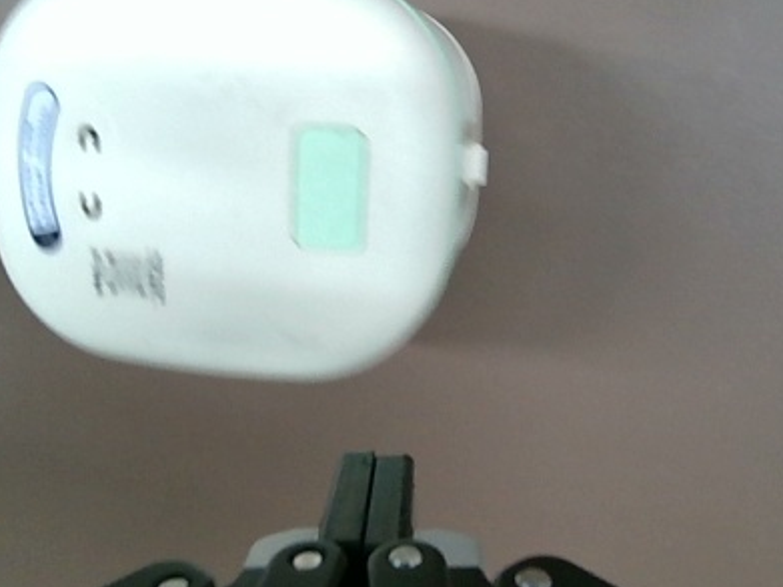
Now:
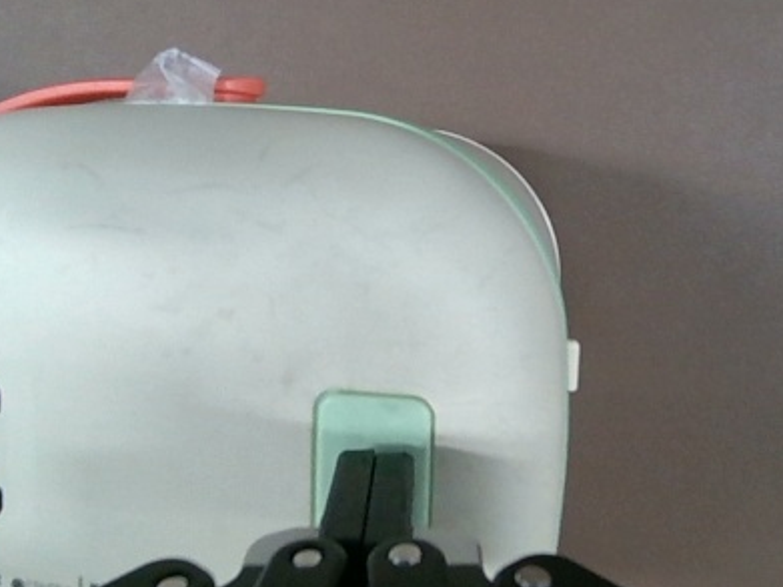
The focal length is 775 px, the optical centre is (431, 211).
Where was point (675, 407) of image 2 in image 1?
[569, 217]
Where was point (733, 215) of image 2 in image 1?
[614, 71]
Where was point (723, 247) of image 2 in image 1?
[606, 95]
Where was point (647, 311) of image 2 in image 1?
[549, 144]
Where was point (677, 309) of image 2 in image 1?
[571, 142]
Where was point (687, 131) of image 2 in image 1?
[581, 6]
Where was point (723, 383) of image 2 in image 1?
[604, 198]
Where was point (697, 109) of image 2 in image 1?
out of view
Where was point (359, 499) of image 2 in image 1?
on the gripper
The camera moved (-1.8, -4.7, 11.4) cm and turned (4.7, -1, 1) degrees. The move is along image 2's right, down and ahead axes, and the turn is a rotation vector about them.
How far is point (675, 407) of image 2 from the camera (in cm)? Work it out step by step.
In image 1: (569, 217)
Lens distortion: small
Corrected for the turn = (569, 217) rotated by (-4.7, 1, -1) degrees = (584, 278)
Parallax in y = 278 - 407 = -129 px
Pixels from centre = 278 - 211 = 67 px
Depth = (focal length * move down - pixels from centre * move ahead) / parallax = (775 * (-4.7) - 67 * 11.4) / (-129) = (-3642.5 - 763.8) / (-129) = -4406.3 / (-129) = 34.2 cm
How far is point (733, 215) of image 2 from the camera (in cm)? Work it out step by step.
In image 1: (614, 71)
Lens distortion: small
Corrected for the turn = (614, 71) rotated by (-4.7, 1, -1) degrees = (624, 132)
Parallax in x = 624 - 733 = -109 px
Pixels from centre = 624 - 431 = 193 px
Depth = (focal length * move right - pixels from centre * move ahead) / parallax = (775 * (-1.8) - 193 * 11.4) / (-109) = (-1395 - 2200.2) / (-109) = -3595.2 / (-109) = 33.0 cm
